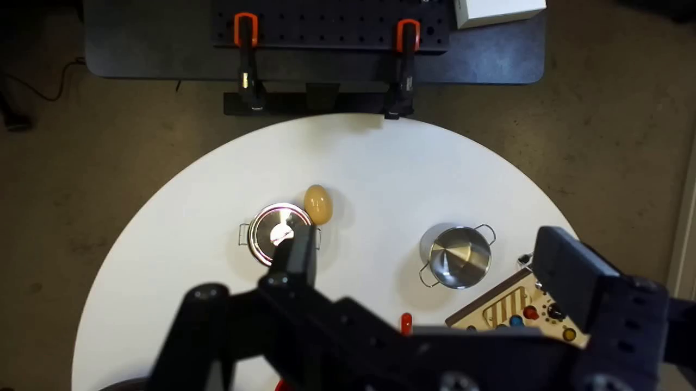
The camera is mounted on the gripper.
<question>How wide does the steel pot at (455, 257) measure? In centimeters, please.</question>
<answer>About 11.1 cm.</answer>
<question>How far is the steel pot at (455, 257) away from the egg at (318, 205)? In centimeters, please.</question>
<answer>About 22.0 cm.</answer>
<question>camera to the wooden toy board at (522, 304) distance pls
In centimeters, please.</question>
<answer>About 65.7 cm.</answer>
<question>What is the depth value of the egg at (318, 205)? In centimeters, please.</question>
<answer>About 60.2 cm.</answer>
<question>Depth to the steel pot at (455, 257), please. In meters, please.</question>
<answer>About 0.599 m.</answer>
